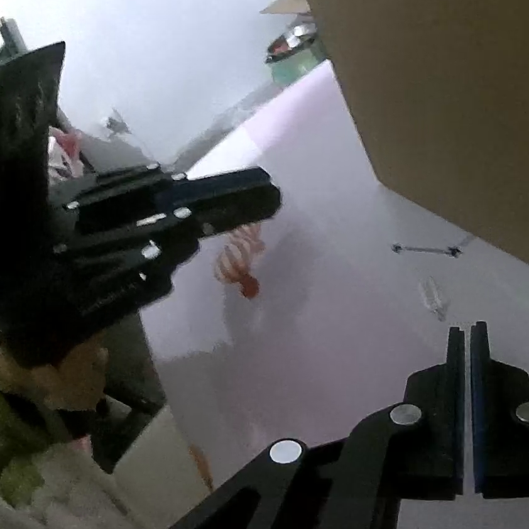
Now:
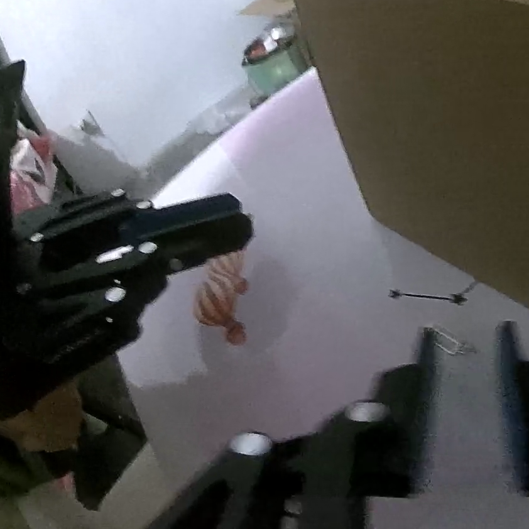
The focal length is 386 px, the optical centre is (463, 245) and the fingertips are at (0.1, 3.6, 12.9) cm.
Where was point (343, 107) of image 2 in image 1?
[353, 84]
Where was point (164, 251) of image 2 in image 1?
[197, 216]
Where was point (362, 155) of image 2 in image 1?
[372, 124]
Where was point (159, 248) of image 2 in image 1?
[193, 213]
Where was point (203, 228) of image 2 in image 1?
[235, 197]
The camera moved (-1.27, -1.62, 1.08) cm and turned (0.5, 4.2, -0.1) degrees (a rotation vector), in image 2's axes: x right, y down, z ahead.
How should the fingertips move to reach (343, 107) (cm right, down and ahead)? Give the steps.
Same point in image 1: (353, 84)
Lens distortion: too large to triangulate
Depth by eye ≈ 12.0 cm
Right of the camera ≈ -4.0 cm
Down from the camera ≈ -4.6 cm
Offset = (right, down, depth) - fingertips = (-4.0, -4.6, 12.0) - (0.1, 3.6, 12.9) = (-4.1, -8.2, -0.9) cm
Between the fingers? no
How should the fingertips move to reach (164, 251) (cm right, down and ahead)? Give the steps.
Same point in image 1: (197, 216)
Lens distortion: too large to triangulate
Depth by eye ≈ 11.7 cm
Right of the camera ≈ -11.6 cm
Down from the camera ≈ 0.2 cm
Offset = (right, down, depth) - fingertips = (-11.6, 0.2, 11.7) - (0.1, 3.6, 12.9) = (-11.7, -3.4, -1.2) cm
Between the fingers? no
